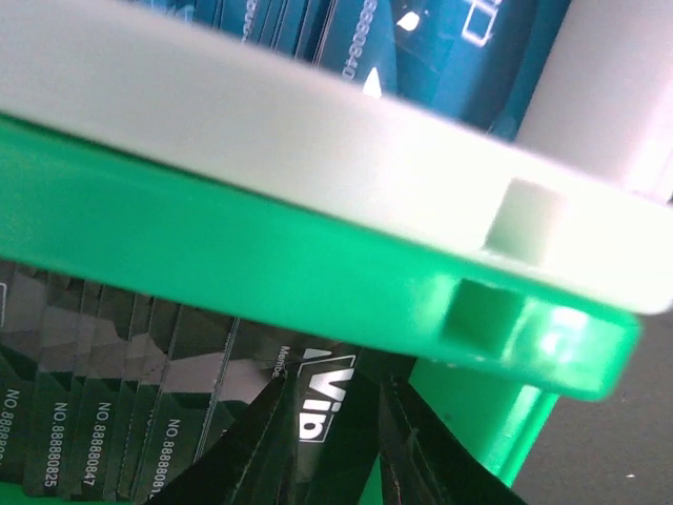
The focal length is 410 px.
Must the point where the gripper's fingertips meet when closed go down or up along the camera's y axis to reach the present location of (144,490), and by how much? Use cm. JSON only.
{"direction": "down", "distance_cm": 3.4}

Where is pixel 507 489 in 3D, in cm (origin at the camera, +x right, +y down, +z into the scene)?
(2.1, 2.9, 5.1)

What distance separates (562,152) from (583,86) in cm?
1.3

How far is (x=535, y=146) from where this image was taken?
8.4cm

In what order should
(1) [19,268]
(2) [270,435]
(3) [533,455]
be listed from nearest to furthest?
(2) [270,435]
(1) [19,268]
(3) [533,455]

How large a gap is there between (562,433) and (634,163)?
0.11 meters

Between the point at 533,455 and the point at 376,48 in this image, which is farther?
the point at 533,455

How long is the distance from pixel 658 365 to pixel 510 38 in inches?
4.92

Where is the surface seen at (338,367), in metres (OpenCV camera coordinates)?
(0.000, 0.031, 0.114)

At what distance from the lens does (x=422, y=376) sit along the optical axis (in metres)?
0.11

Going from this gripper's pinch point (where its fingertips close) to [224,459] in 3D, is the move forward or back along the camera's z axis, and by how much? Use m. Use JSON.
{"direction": "back", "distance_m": 0.038}

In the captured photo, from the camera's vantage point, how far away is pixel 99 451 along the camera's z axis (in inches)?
4.38

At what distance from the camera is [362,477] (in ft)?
0.42

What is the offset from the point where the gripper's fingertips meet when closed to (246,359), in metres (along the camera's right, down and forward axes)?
(-0.024, -0.006, 0.012)

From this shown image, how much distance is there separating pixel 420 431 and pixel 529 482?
0.381 feet

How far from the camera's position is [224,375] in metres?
0.11

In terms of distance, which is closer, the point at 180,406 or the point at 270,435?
the point at 270,435

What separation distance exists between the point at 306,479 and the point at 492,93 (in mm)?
117

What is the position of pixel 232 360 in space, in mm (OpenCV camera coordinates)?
(-27, 27, 107)

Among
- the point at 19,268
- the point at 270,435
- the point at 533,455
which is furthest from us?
the point at 533,455

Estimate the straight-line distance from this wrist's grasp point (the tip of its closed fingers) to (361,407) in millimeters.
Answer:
28

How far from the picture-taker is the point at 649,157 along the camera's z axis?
0.224 feet

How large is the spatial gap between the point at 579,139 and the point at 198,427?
11.4 cm

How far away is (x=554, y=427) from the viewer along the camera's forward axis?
0.14 m

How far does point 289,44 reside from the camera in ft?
0.27

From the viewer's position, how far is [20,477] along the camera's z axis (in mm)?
112

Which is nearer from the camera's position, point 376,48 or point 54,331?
point 376,48
